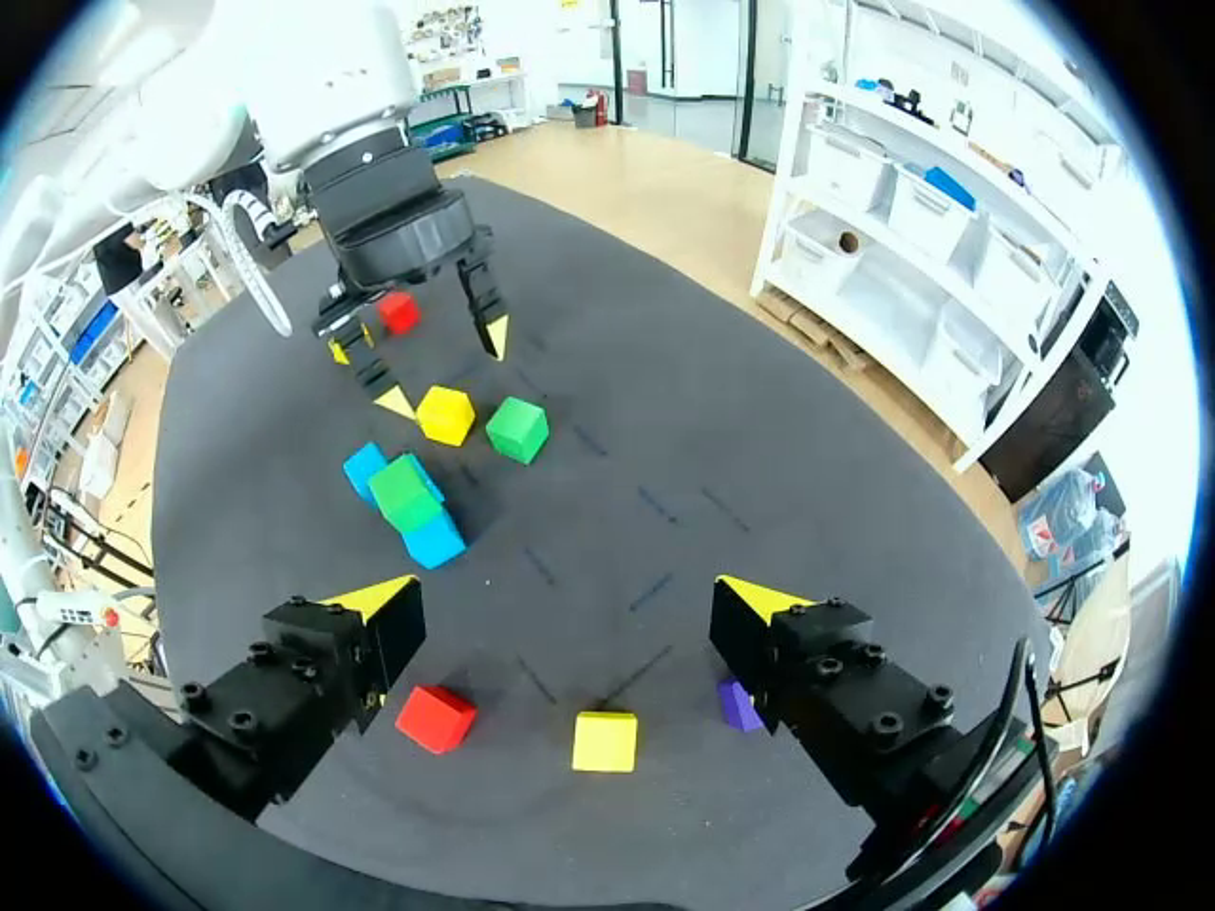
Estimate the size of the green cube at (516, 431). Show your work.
Physical span ≈ 3.9 cm
Endpoints: (503, 452), (534, 405)
Span in pixels = √((534 - 503)² + (452 - 405)²) = 56 px
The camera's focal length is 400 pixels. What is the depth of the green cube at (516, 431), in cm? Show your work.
Distance = focal length × physical span / span in pixels = 400 × 3.9 / 56 = 27.9 cm
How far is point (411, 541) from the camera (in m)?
0.219
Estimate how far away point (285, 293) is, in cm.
46.0
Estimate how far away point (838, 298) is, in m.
1.251
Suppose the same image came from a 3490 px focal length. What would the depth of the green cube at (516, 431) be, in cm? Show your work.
Distance = focal length × physical span / span in pixels = 3490 × 3.9 / 56 = 243.1 cm
